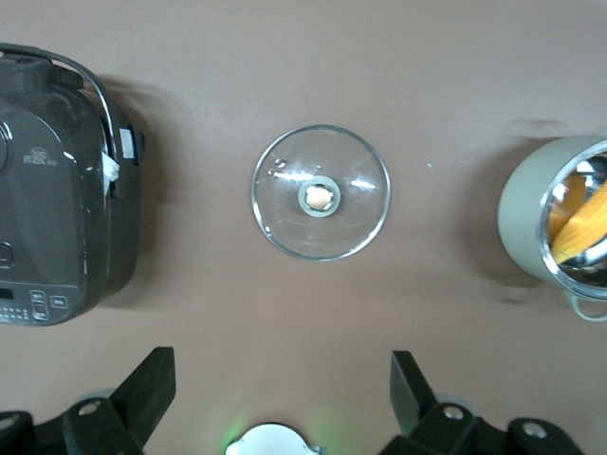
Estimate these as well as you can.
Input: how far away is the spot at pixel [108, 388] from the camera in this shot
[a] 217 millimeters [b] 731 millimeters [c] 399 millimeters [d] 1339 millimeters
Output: b
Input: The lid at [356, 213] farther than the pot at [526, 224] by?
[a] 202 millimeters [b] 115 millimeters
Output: b
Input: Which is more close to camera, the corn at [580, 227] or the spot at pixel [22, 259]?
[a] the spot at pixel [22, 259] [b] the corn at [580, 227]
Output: a
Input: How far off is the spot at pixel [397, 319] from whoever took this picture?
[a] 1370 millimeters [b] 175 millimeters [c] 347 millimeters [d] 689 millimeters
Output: d
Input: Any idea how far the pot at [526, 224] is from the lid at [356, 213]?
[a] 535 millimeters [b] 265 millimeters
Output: b
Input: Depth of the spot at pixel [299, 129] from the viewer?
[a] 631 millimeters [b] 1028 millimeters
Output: a
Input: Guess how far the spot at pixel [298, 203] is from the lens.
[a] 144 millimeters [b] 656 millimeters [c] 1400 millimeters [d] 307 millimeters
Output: b
